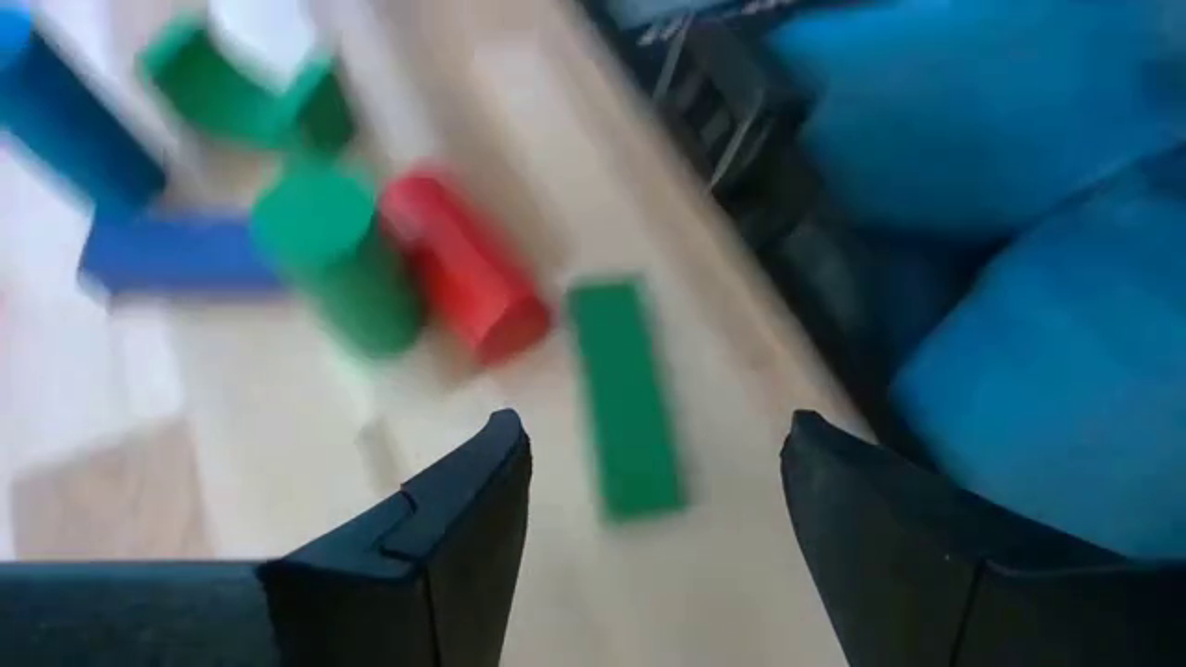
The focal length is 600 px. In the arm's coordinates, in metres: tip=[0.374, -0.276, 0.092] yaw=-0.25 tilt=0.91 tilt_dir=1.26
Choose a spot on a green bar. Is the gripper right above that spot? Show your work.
Green bar: at (640, 478)
Spot straight below the gripper: (616, 541)
Gap right in the picture: about 0.006 m
Gap up in the picture: about 0.014 m
Picture right, in the arm's axes = (cos(yaw), sin(yaw)) = (cos(-0.25), sin(-0.25)) = (0.969, -0.247)
Picture up, in the arm's axes = (-sin(yaw), cos(yaw)) = (0.247, 0.969)
Move = gap right * picture right + gap up * picture up = 0.006 * (0.969, -0.247) + 0.014 * (0.247, 0.969) = (0.009, 0.012) m
Target = tip + move = (0.374, -0.276) + (0.009, 0.012) = (0.383, -0.264) m
Length of the move = sqrt(0.009^2 + 0.012^2) = 0.015 m
Lined up (within 0.02 m)? 0.015 < 0.02, so yes
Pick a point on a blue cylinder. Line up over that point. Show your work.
Blue cylinder: at (56, 113)
Spot straight below the gripper: (616, 541)
Gap right in the picture: about -0.163 m
Gap up in the picture: about 0.101 m
Picture right, in the arm's axes = (cos(yaw), sin(yaw)) = (cos(-0.25), sin(-0.25)) = (0.969, -0.247)
Picture up, in the arm's axes = (-sin(yaw), cos(yaw)) = (0.247, 0.969)
Move = gap right * picture right + gap up * picture up = -0.163 * (0.969, -0.247) + 0.101 * (0.247, 0.969) = (-0.133, 0.138) m
Target = tip + move = (0.374, -0.276) + (-0.133, 0.138) = (0.241, -0.138) m
Length of the move = sqrt((-0.133)^2 + 0.138^2) = 0.192 m
Lined up already (within 0.02 m)? 0.192 >= 0.02, so no
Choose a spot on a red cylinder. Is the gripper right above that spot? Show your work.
Red cylinder: at (475, 284)
Spot straight below the gripper: (616, 541)
Gap right in the picture: about -0.043 m
Gap up in the picture: about 0.063 m
Picture right, in the arm's axes = (cos(yaw), sin(yaw)) = (cos(-0.25), sin(-0.25)) = (0.969, -0.247)
Picture up, in the arm's axes = (-sin(yaw), cos(yaw)) = (0.247, 0.969)
Move = gap right * picture right + gap up * picture up = -0.043 * (0.969, -0.247) + 0.063 * (0.247, 0.969) = (-0.026, 0.072) m
Target = tip + move = (0.374, -0.276) + (-0.026, 0.072) = (0.348, -0.204) m
Length of the move = sqrt((-0.026)^2 + 0.072^2) = 0.077 m
Lined up (within 0.02 m)? 0.077 >= 0.02, so no
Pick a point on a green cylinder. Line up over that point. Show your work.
Green cylinder: at (315, 221)
Spot straight below the gripper: (616, 541)
Gap right in the picture: about -0.076 m
Gap up in the picture: about 0.056 m
Picture right, in the arm's axes = (cos(yaw), sin(yaw)) = (cos(-0.25), sin(-0.25)) = (0.969, -0.247)
Picture up, in the arm's axes = (-sin(yaw), cos(yaw)) = (0.247, 0.969)
Move = gap right * picture right + gap up * picture up = -0.076 * (0.969, -0.247) + 0.056 * (0.247, 0.969) = (-0.060, 0.073) m
Target = tip + move = (0.374, -0.276) + (-0.060, 0.073) = (0.314, -0.203) m
Length of the move = sqrt((-0.060)^2 + 0.073^2) = 0.094 m
Lined up already (within 0.02 m)? 0.094 >= 0.02, so no
